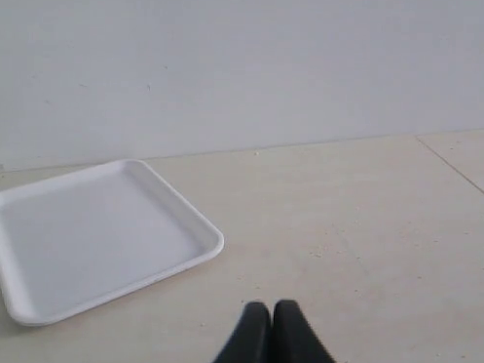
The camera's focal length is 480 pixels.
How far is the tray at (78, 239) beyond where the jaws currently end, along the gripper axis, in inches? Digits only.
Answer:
14.1
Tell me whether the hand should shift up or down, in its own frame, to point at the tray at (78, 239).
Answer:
down
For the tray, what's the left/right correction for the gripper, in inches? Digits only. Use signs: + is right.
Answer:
-7.8
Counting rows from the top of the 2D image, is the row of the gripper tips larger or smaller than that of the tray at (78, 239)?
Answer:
larger
